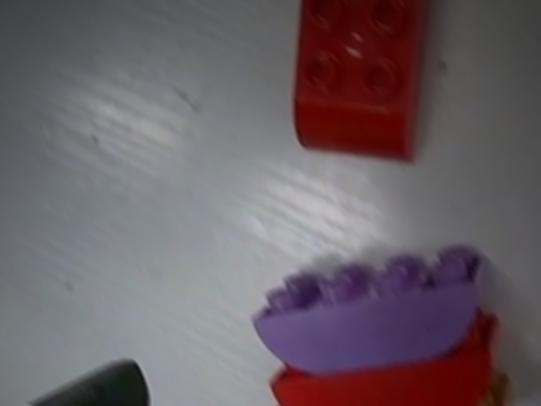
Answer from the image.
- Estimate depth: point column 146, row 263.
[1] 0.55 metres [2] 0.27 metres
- 2
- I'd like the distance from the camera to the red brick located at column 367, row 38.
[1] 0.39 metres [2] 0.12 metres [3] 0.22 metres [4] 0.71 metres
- 3
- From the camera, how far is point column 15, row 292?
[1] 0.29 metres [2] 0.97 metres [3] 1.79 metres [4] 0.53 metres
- 1
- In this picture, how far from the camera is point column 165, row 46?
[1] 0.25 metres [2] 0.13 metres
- 1
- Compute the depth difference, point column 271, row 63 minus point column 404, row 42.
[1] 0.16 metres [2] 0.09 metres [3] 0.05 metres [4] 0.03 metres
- 4
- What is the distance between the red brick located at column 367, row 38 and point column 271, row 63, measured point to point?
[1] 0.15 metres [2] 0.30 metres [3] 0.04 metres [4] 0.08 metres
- 3
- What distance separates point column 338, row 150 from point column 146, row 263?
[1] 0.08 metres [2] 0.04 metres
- 1
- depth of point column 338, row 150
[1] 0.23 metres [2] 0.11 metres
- 1
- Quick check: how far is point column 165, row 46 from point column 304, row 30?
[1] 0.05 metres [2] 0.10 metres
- 1
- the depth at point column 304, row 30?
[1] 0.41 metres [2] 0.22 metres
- 2
